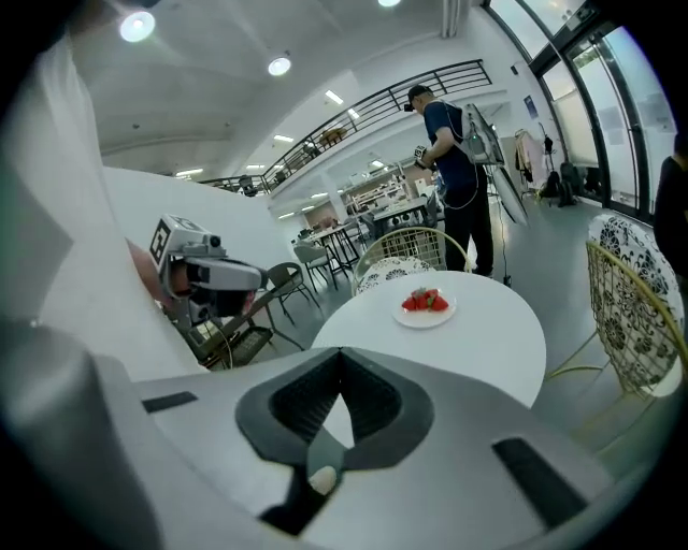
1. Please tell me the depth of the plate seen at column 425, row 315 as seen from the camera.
333 millimetres
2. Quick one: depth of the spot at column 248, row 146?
4154 millimetres
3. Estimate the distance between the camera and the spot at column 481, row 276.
357 millimetres
